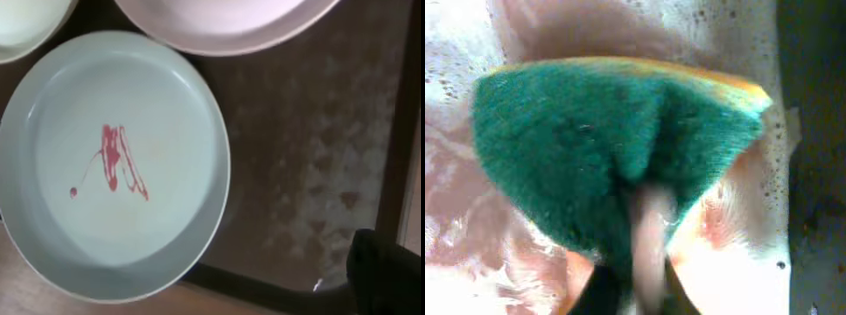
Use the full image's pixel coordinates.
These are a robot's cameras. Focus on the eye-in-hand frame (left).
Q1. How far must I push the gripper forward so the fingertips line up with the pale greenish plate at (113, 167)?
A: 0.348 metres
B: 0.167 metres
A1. B: 0.167 metres

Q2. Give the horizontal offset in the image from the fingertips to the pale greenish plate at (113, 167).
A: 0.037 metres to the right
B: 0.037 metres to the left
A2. B: 0.037 metres to the left

